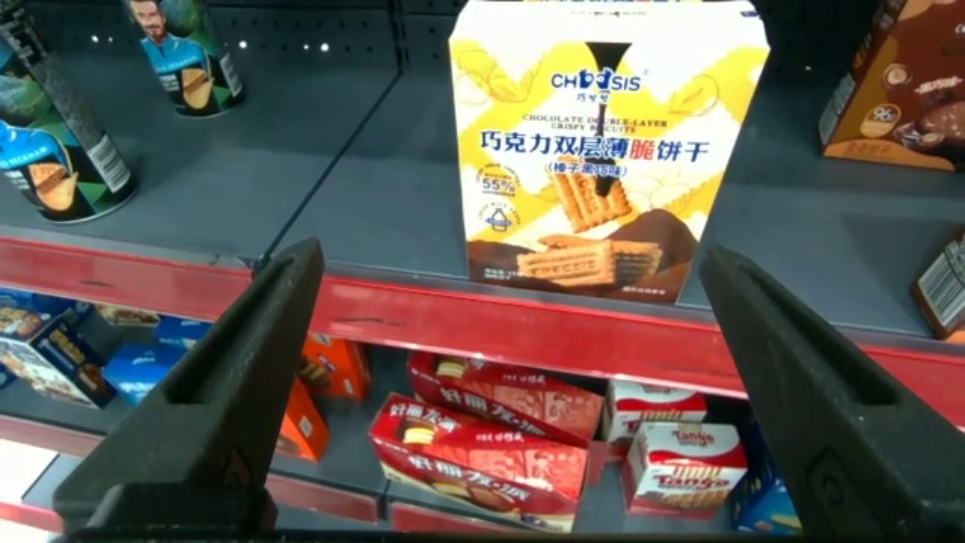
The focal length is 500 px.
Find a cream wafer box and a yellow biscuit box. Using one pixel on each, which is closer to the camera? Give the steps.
Cream wafer box: at (685, 466), depth ≈ 47.1 cm
Yellow biscuit box: at (605, 88), depth ≈ 18.3 cm
Comparison: 18.3 < 47.1
Answer: yellow biscuit box
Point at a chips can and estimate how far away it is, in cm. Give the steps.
Location: (189, 58)
Opposite edges: (153, 65), (215, 34)
Size in the image = √((215 - 153)² + (65 - 34)²) = 69 px
Real size ≈ 5.7 cm
Depth = focal length × real size / size in the image = 500 × 5.7 / 69 = 41.3 cm
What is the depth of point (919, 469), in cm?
6.5
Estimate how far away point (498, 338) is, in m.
0.274
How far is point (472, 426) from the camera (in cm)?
53.2
